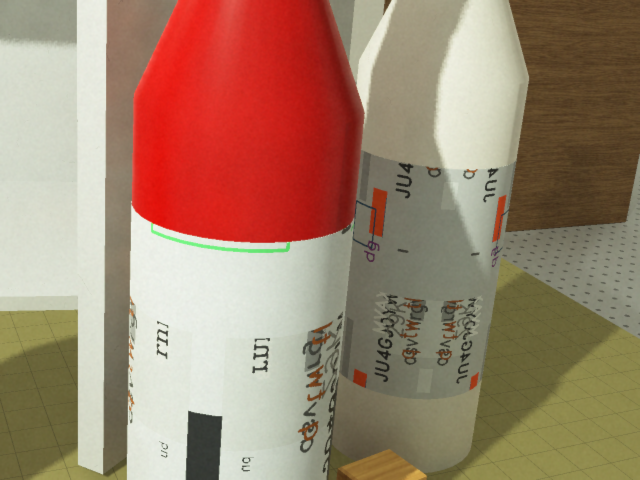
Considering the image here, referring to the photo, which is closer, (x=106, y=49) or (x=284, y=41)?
(x=284, y=41)

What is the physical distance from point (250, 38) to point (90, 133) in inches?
4.65

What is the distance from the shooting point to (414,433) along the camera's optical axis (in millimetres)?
433

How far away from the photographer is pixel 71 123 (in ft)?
2.599

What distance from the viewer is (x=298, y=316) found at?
11.72 inches

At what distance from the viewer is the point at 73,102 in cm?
78.7

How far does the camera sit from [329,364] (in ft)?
1.045

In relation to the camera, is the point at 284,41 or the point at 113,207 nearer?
the point at 284,41

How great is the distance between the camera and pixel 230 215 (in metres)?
0.280

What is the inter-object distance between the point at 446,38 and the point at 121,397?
0.691 ft

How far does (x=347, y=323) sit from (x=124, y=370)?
0.104 meters

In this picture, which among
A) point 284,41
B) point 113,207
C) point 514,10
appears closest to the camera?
point 284,41

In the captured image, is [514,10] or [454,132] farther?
[514,10]

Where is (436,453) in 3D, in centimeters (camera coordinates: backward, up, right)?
(-44.0, -10.1, 5.5)

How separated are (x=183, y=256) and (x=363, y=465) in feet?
0.519

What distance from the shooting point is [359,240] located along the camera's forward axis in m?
0.419

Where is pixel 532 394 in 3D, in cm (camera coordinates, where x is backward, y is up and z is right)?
(-52.7, -8.8, 12.1)

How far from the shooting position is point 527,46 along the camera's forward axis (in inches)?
112.72

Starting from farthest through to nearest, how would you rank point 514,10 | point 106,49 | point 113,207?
point 514,10 → point 113,207 → point 106,49

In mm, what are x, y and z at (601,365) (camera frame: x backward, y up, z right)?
(-570, -77, 173)

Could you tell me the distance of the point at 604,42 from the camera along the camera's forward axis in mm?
2988

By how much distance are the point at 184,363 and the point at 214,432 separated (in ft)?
0.084

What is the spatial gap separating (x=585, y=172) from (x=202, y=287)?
3.010m
